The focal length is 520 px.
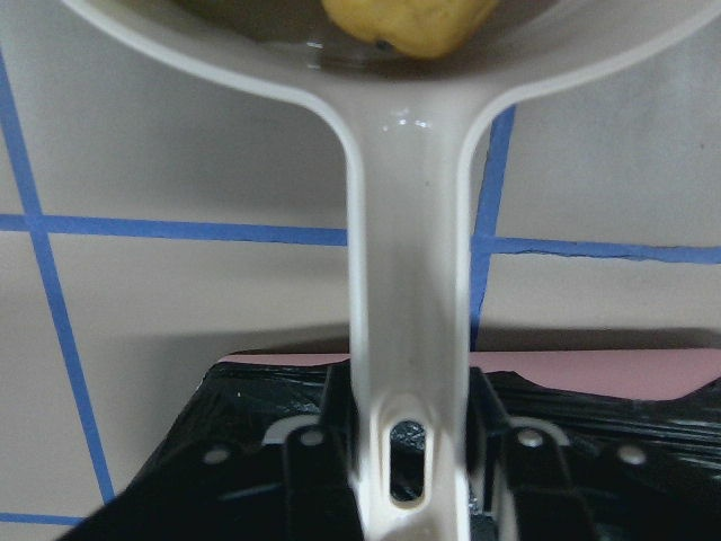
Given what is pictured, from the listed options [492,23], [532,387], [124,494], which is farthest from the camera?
[532,387]

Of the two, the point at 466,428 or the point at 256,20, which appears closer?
the point at 466,428

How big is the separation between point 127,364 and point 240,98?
0.527 feet

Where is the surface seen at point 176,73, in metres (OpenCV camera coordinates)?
(-0.084, -0.087, 0.232)

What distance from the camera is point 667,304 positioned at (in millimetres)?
278

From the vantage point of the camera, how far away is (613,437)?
8.66 inches

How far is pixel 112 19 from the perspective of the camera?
0.126 m

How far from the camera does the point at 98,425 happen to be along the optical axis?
12.11 inches

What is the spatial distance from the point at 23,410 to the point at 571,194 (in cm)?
32.7

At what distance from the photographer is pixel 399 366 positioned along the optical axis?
0.459 feet

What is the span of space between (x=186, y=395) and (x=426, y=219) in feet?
0.718

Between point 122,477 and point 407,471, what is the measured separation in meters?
0.249

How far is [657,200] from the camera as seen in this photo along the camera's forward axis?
0.256 metres

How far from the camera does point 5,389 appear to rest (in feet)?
0.976

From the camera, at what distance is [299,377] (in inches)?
9.94

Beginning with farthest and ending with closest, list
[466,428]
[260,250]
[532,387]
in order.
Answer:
[260,250]
[532,387]
[466,428]

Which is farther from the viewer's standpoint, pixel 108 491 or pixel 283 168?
pixel 108 491

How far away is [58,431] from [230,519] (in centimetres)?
27.2

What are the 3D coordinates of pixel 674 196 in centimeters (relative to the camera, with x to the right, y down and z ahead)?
(15.2, -3.6, 25.6)

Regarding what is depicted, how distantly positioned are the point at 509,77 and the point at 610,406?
166mm

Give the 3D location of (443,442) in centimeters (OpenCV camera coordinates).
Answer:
(2.1, 4.6, 13.9)

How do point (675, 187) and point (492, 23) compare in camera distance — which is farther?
point (675, 187)

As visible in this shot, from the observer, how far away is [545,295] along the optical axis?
0.904 feet
